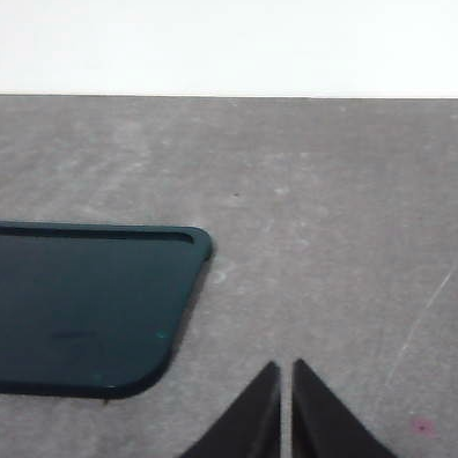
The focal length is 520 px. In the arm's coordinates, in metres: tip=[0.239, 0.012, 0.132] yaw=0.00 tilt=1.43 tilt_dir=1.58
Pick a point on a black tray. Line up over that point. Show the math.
Black tray: at (44, 307)
Going straight down, the gripper lands: below the image
Offset right in the image ≈ -0.158 m
Offset up in the image ≈ 0.178 m
Image right, in the arm's axes = (cos(yaw), sin(yaw)) = (cos(0.00), sin(0.00)) = (1.000, 0.000)
Image up, in the arm's axes = (-sin(yaw), cos(yaw)) = (0.000, 1.000)
Move = offset right × image right + offset up × image up = -0.158 × (1.000, 0.000) + 0.178 × (0.000, 1.000) = (-0.158, 0.178) m
Goal = tip + move = (0.239, 0.012) + (-0.158, 0.178) = (0.081, 0.190) m
Distance to move = √((-0.158)² + 0.178²) = 0.238 m
Lined up before the move (within 0.02 m)? 0.238 ≥ 0.02, so no
